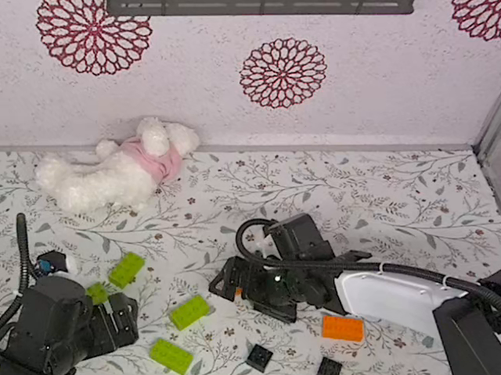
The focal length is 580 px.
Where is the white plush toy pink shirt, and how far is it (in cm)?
(127, 175), 107.1 cm
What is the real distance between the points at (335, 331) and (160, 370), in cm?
29.5
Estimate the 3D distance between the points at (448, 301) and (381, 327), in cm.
44.9
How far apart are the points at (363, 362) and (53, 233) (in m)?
0.597
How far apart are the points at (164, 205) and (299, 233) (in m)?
0.409
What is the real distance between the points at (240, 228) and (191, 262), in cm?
22.0
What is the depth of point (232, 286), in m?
0.881
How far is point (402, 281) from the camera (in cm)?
62.3
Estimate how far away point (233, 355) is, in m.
0.945
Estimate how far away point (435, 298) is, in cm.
56.6
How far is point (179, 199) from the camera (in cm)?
115.7
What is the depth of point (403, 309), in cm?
61.6
